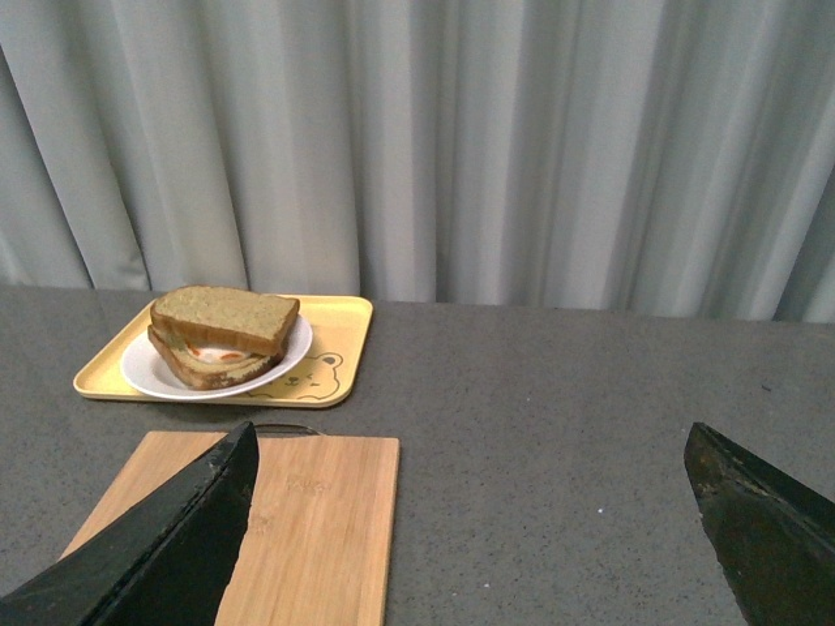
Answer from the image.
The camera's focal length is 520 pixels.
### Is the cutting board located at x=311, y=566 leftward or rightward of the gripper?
left

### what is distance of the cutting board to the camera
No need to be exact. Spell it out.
thirty-six centimetres

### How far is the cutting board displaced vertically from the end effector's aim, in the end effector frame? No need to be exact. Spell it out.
down: twenty-six centimetres

